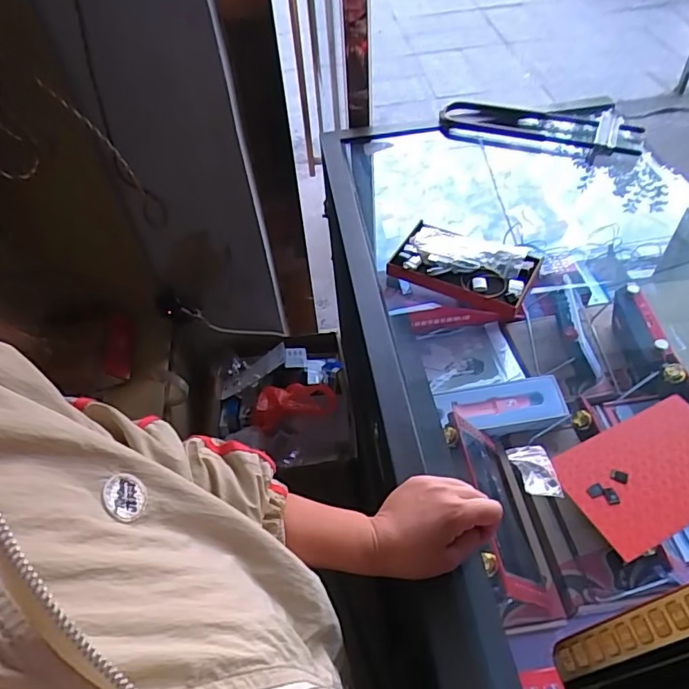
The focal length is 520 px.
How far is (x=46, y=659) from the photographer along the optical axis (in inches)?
5.98

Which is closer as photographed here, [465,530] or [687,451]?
[465,530]

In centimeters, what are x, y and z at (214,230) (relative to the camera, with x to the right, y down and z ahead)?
(-27.1, -23.7, 108.5)

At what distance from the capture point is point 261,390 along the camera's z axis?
122.2 centimetres

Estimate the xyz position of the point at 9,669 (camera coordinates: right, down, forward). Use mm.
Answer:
(-95, 92, 148)

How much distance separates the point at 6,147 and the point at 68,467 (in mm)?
728

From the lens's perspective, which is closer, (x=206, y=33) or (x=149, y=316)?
(x=206, y=33)

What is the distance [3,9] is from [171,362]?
0.713 meters

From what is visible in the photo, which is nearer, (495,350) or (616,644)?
(616,644)

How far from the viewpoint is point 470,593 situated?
1.550ft

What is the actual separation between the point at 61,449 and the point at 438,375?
724 mm

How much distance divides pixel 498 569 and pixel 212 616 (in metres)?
0.442

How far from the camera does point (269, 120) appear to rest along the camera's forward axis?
3.651 ft

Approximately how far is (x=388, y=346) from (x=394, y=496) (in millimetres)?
190

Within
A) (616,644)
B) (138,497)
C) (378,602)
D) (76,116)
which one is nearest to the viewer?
(138,497)

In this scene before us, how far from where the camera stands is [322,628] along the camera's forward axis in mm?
375

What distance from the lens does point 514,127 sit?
0.931 m

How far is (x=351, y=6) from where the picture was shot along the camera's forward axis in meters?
1.469

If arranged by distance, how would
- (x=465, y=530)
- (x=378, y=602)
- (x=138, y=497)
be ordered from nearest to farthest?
(x=138, y=497), (x=465, y=530), (x=378, y=602)

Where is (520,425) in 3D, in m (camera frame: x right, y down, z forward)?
(0.264, 0.122, 0.782)

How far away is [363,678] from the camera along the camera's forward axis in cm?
91.3

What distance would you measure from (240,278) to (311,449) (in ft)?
1.400

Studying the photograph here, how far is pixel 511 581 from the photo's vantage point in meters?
0.579
